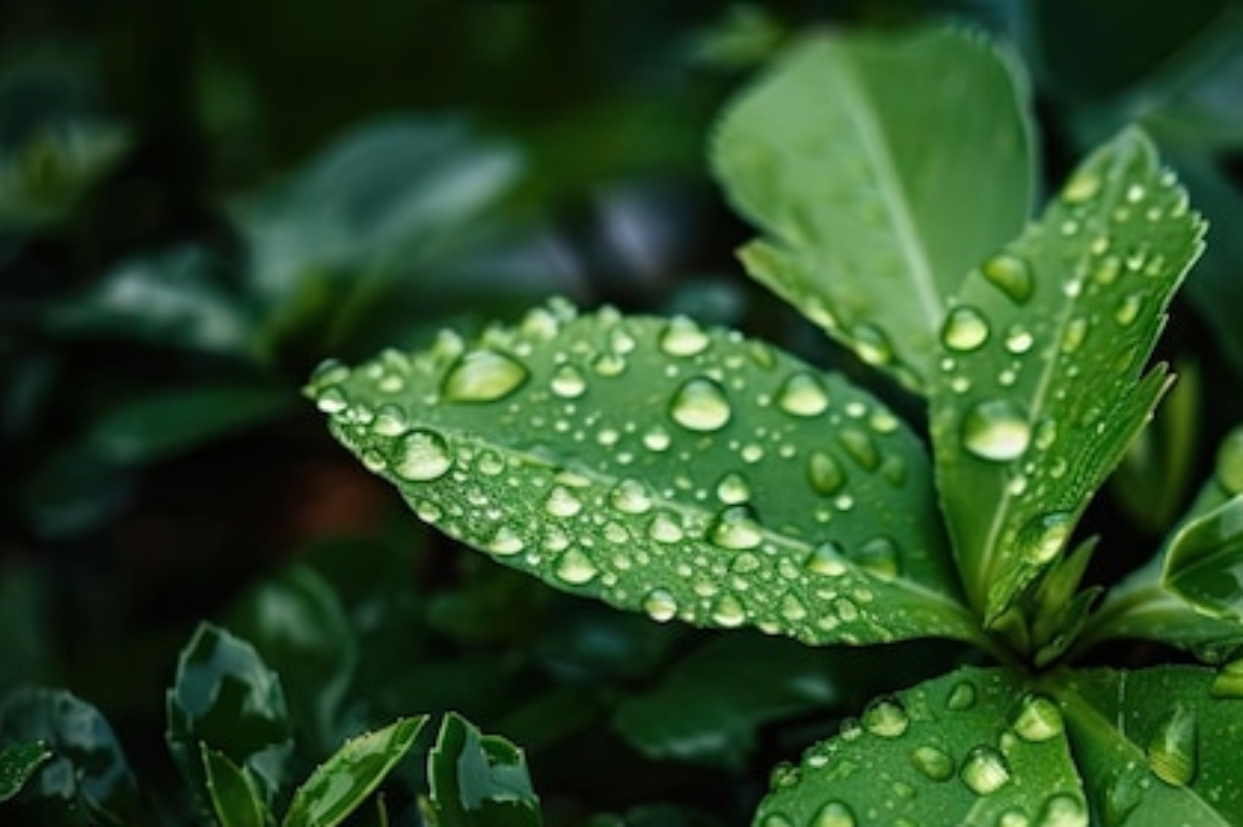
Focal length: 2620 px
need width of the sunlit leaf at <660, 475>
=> 2.6 cm
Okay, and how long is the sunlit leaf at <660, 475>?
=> 5.8 cm
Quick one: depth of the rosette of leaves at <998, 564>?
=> 22.8 cm
